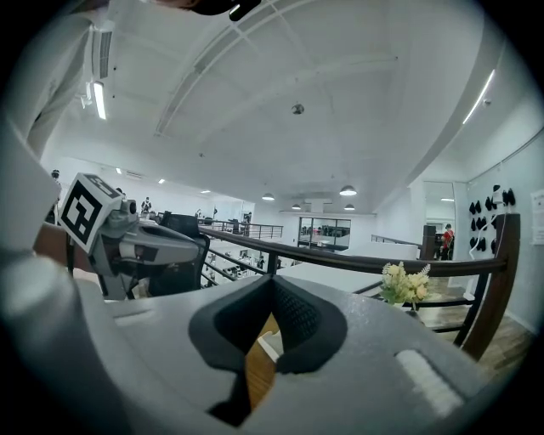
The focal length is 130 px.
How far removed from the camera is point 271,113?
232.7 centimetres

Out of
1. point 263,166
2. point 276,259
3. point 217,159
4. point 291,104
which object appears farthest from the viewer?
point 263,166

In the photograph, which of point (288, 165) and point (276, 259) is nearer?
point (276, 259)

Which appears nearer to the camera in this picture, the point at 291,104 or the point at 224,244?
the point at 291,104

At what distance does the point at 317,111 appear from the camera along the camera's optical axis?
2.123 m

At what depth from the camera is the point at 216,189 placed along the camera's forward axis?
4590 millimetres

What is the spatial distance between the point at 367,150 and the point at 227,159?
412.1 cm

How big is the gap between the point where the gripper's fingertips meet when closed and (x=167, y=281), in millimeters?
1170

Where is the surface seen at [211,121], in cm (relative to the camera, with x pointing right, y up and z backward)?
(-145.1, 227.2, -258.2)

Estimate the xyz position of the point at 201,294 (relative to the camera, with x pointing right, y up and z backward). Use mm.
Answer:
(-40, -45, -62)

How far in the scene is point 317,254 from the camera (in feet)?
2.281

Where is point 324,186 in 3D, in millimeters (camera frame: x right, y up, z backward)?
(2134, 1144, -4882)

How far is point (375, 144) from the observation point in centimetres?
244.9

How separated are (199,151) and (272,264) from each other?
4100mm

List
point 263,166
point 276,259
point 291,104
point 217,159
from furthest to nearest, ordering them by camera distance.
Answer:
1. point 263,166
2. point 217,159
3. point 291,104
4. point 276,259

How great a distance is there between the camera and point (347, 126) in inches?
89.65

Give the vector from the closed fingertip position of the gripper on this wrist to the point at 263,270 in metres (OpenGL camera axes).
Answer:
(-0.051, -0.363, -0.815)

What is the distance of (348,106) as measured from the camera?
1835 millimetres

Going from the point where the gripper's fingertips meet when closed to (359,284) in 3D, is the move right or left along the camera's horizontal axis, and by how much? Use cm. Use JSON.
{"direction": "right", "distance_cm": 133.5}

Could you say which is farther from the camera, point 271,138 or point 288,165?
point 288,165

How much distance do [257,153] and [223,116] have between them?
1.411m

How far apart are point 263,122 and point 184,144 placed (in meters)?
2.563

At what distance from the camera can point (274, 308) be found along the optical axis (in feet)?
0.302

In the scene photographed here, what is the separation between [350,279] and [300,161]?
3.368 metres

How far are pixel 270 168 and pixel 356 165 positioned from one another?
2768 mm

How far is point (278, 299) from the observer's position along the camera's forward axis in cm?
8.7

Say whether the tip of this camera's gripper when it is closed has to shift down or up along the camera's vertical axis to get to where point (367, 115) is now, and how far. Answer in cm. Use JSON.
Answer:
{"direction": "up", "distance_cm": 208.8}
